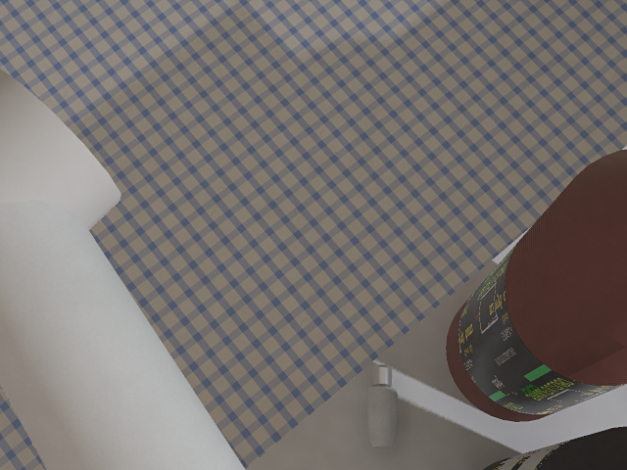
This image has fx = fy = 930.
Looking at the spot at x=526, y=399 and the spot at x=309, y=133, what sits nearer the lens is the spot at x=526, y=399.
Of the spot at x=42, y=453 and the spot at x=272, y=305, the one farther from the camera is the spot at x=272, y=305.
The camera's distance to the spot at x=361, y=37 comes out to 150 cm.
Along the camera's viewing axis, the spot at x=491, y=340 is 49 cm out.
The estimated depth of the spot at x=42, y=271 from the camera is 27 cm.
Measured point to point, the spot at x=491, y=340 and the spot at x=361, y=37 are 108 cm apart.
